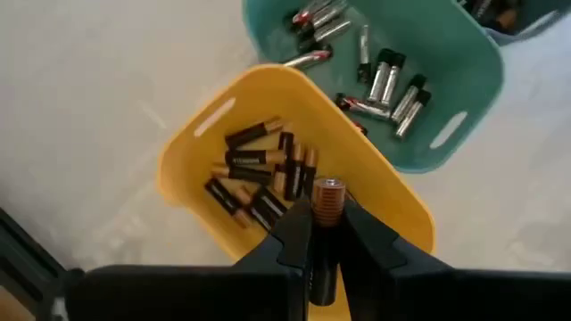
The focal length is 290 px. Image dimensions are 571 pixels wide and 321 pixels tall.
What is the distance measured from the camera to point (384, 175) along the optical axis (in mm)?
167

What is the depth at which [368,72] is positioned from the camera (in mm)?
216

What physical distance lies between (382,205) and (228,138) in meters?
0.111

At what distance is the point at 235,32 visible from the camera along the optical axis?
0.714ft

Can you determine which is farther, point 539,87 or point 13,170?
point 539,87

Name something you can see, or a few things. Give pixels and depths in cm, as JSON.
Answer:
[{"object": "yellow tray", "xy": [193, 146], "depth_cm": 16.8}, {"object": "copper-topped battery", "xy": [327, 198], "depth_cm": 8.3}]

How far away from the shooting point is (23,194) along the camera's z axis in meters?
0.196

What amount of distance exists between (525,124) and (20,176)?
38.9cm

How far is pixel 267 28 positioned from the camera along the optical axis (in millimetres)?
194

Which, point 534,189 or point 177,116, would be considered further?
point 534,189

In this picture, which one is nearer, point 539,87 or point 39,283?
point 39,283

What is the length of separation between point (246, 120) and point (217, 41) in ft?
0.228

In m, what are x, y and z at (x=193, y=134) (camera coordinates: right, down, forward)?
(-0.052, -0.016, 0.160)

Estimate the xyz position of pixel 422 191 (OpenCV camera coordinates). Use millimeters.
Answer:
(106, 22, 228)

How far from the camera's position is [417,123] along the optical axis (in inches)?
8.66

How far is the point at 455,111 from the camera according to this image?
20.0 cm

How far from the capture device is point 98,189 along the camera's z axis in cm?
20.1

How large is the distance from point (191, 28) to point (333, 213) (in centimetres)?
19.3
